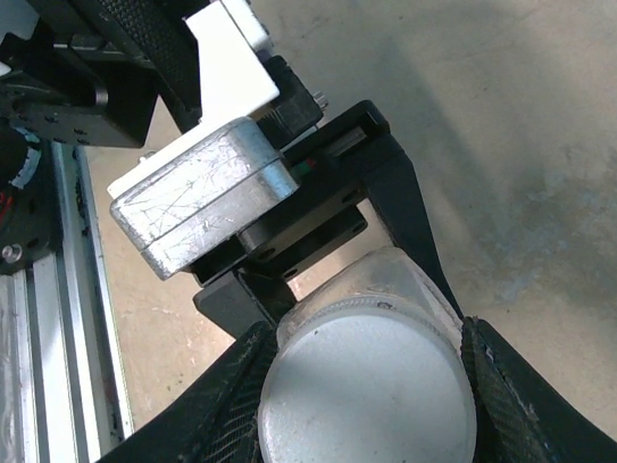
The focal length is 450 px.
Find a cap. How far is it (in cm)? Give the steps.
Pixel: (364, 390)
Endpoints: (266, 382), (468, 382)
Apparent span = 468 - 266 = 202 px
Actual span ≈ 3.7 cm
Distance = focal length × actual span / apparent span = 450 × 3.7 / 202 = 8.2 cm
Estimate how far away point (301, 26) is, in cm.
37.5
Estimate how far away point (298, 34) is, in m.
0.373
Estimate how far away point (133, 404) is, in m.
0.295
